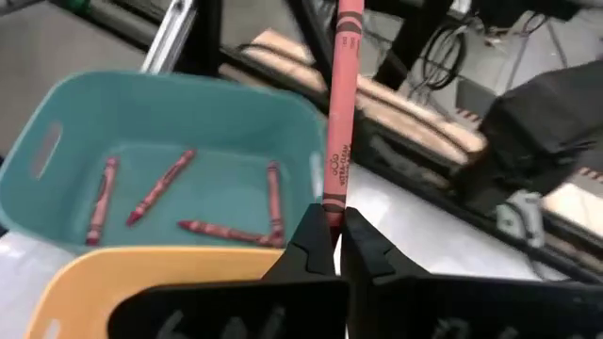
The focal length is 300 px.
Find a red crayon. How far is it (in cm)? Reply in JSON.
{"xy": [277, 229], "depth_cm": 27.5}
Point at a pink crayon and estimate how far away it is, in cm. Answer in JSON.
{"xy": [349, 34], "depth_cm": 10.0}
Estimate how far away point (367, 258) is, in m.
0.068
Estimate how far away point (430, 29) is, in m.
0.650
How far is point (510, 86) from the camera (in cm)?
241.0
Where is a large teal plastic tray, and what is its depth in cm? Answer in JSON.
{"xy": [137, 117], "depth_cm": 26.8}
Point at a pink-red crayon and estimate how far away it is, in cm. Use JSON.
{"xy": [164, 182], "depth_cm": 27.0}
